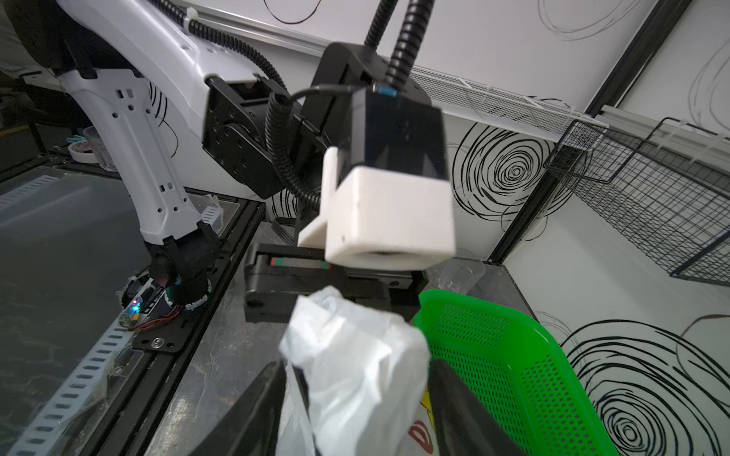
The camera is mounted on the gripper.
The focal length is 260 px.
How big is the depth gap between point x=151, y=360 and point x=178, y=62?
191 millimeters
How big is the depth gap between point x=595, y=435 and point x=192, y=67?
161 millimeters
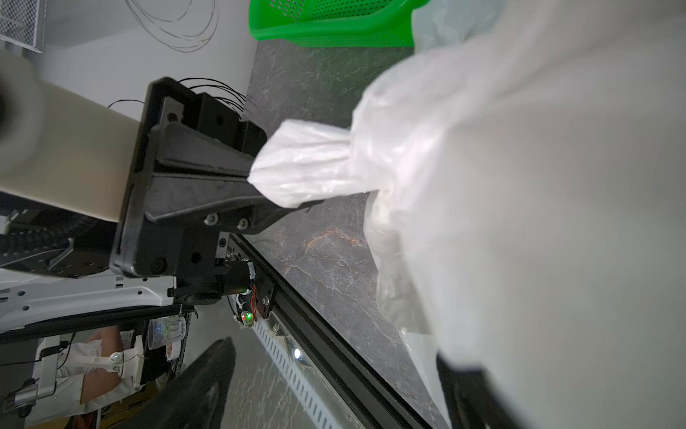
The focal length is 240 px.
How big is the depth gap between point x=257, y=101 and point x=226, y=283?
129 millimeters
How big is the depth gap between point x=113, y=26 and point x=321, y=272?
124 millimeters
